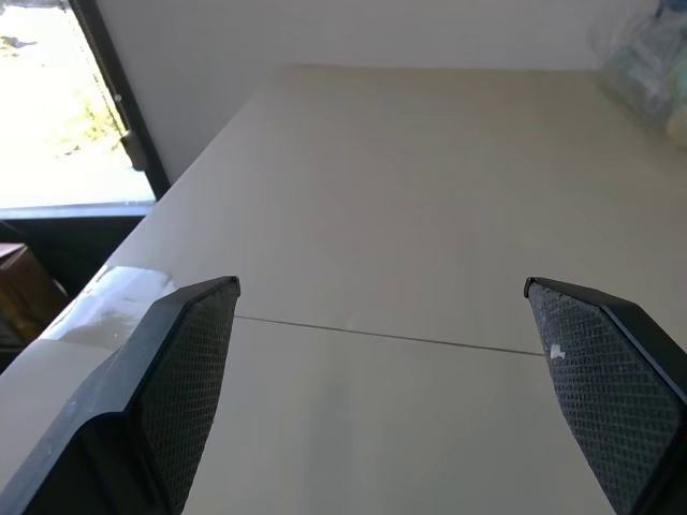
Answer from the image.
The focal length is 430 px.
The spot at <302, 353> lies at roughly 9.2 inches from the camera.
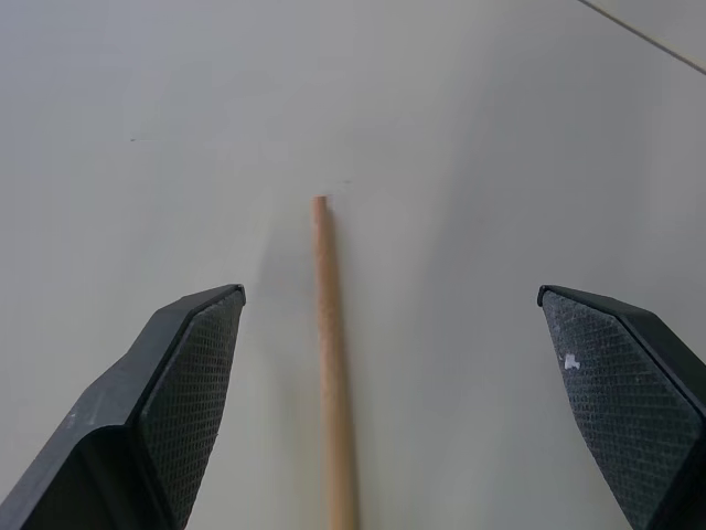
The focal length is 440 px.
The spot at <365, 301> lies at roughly 5.2 inches from the camera.
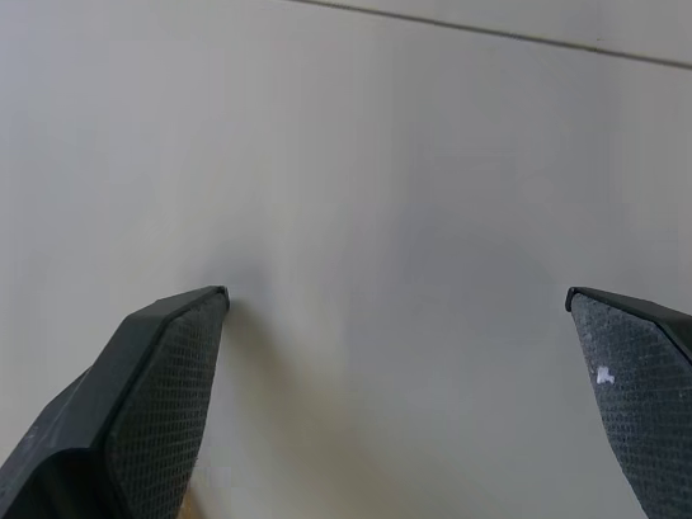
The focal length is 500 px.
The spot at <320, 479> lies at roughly 4.3 inches from the camera.
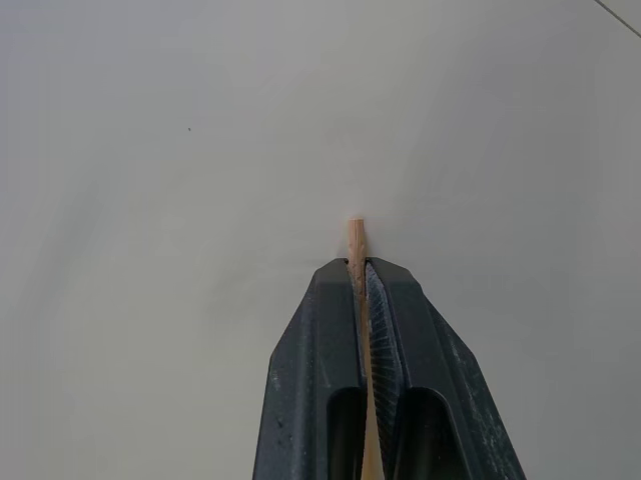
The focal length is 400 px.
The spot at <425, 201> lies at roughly 4.7 inches from the camera.
